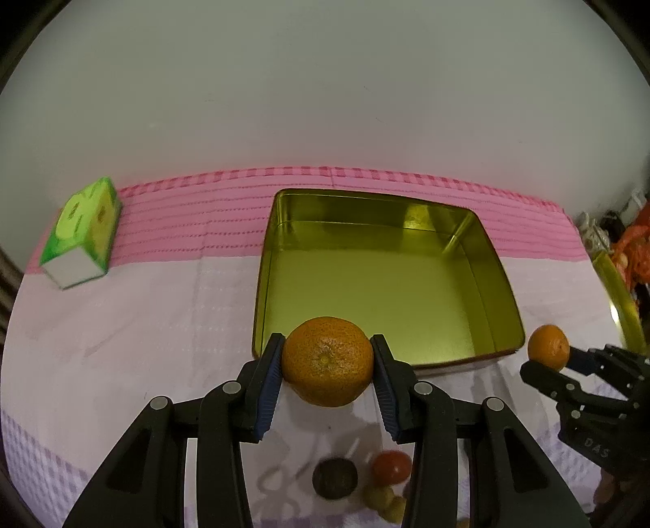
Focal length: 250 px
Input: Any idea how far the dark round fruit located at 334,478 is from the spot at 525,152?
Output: roughly 53.2 cm
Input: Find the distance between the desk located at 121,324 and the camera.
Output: roughly 18.3 cm
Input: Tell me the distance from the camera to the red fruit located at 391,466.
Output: roughly 12.9 cm
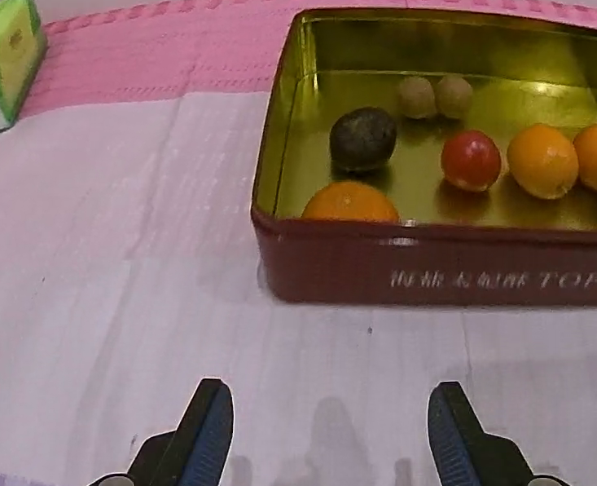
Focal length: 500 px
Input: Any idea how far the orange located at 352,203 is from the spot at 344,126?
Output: roughly 6.4 cm
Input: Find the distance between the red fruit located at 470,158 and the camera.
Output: roughly 22.3 cm
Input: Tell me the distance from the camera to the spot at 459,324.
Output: roughly 19.7 cm
